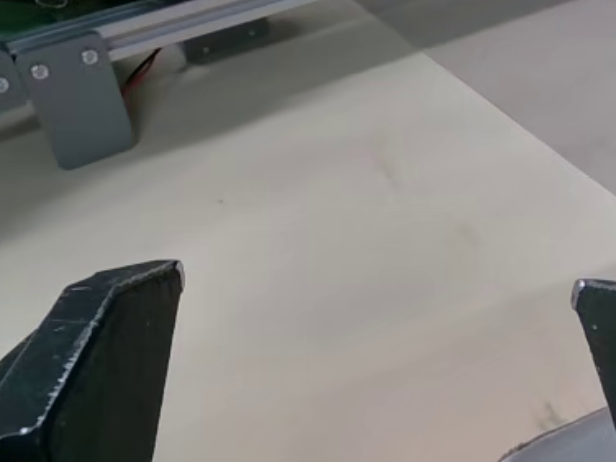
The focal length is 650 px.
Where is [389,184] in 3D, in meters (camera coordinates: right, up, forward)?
(0.039, 0.022, 0.311)

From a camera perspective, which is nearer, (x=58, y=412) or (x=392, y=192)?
(x=58, y=412)

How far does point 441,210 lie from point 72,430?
0.822ft

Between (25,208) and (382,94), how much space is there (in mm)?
194

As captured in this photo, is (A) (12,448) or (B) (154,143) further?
(B) (154,143)

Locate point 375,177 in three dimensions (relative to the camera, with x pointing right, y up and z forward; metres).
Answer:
(0.033, 0.026, 0.316)

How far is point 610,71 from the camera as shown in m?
0.364

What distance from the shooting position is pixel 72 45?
0.270 m

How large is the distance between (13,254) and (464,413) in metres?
0.211

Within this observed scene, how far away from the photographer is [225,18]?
29.4 centimetres

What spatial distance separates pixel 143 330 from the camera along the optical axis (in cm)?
8.3

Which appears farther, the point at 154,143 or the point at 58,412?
the point at 154,143

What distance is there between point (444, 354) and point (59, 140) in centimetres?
19.0

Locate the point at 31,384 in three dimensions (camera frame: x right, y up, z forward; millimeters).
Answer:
(-27, -15, 63)

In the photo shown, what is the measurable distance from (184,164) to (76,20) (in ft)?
0.277

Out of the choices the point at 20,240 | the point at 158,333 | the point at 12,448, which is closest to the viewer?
the point at 12,448

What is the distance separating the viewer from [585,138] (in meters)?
0.322

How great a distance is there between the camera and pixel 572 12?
0.408m

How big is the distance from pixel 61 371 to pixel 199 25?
250mm

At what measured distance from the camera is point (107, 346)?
0.231 feet

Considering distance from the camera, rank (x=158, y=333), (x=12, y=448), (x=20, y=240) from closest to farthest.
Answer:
(x=12, y=448), (x=158, y=333), (x=20, y=240)

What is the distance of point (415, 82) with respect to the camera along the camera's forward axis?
1.201 ft

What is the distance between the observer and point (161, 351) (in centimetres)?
9.2
